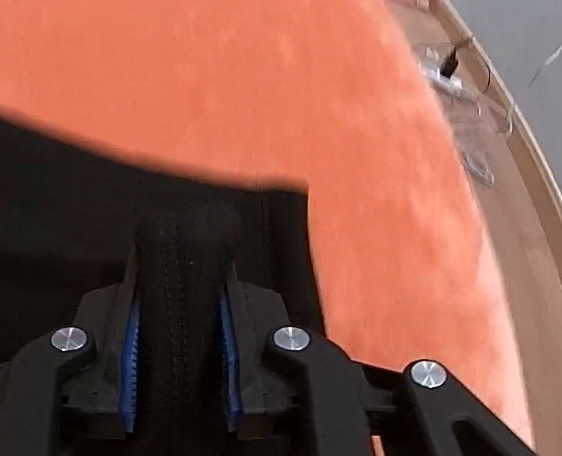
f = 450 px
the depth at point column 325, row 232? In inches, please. 8.4 inches
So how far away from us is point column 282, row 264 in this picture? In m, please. 0.175 metres
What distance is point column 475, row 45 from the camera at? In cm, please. 138.6 centimetres
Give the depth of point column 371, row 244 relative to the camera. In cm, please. 21.8 centimetres
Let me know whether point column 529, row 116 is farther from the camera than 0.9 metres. yes
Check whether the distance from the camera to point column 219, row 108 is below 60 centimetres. yes
